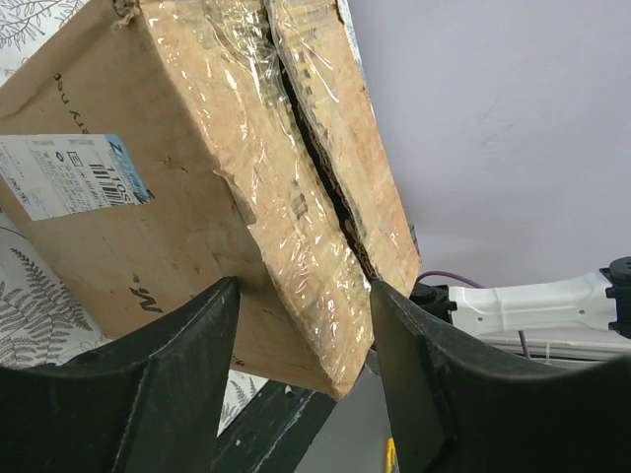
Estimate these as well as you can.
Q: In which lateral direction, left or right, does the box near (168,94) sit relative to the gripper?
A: left
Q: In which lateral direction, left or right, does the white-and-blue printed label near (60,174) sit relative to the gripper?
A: left
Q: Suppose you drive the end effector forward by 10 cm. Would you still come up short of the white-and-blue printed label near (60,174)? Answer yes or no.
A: no
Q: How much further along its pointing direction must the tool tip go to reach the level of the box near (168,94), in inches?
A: 0.7 in
